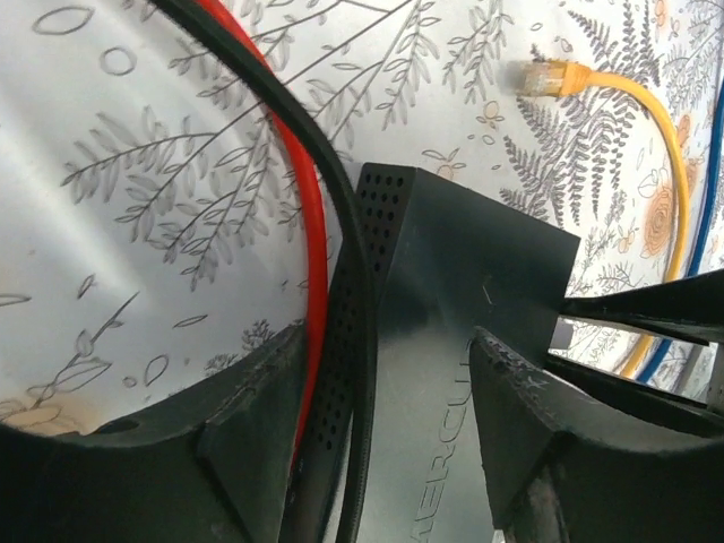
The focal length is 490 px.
### how about point (x=286, y=376), is it farther than 0.2 meters from the camera
Yes or no?
no

### Is point (x=646, y=212) more distant from the camera than 0.1 meters? Yes or no?
yes

### How much distance separates the camera from point (x=341, y=78)? Use meters.
0.143

### the depth at point (x=36, y=108)? Use meters.
0.103

### For this image, determine the depth of point (x=519, y=157). Use meters.
0.200

### How far away from the viewer does point (x=551, y=97) sit? Use meters.
0.203

